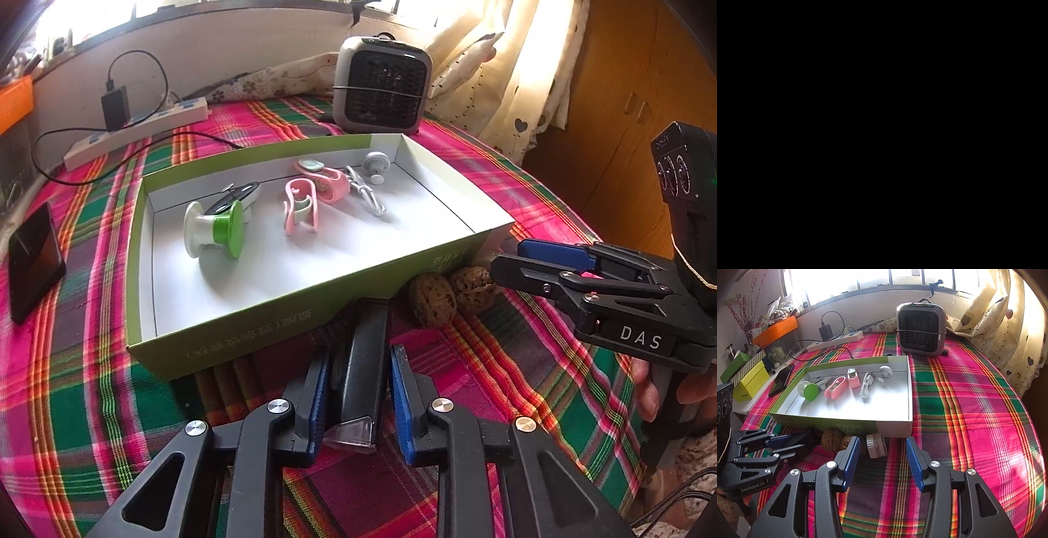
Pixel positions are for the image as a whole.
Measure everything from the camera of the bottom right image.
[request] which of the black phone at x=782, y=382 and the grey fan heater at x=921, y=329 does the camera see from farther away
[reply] Of the two, the black phone at x=782, y=382 and the grey fan heater at x=921, y=329, the farther is the black phone.
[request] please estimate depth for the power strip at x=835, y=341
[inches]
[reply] Looking through the camera, the power strip at x=835, y=341 is about 17.1 in away.
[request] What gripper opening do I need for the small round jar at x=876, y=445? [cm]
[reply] Measured across, the small round jar at x=876, y=445 comes to 2.0 cm.
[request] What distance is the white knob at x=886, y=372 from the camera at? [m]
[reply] From the lens, the white knob at x=886, y=372 is about 0.220 m away.
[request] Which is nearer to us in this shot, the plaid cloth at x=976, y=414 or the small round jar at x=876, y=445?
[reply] Comparing the plaid cloth at x=976, y=414 with the small round jar at x=876, y=445, the nearer to the camera is the small round jar.
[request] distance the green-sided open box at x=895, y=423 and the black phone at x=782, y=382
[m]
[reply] The green-sided open box at x=895, y=423 and the black phone at x=782, y=382 are 0.375 m apart.
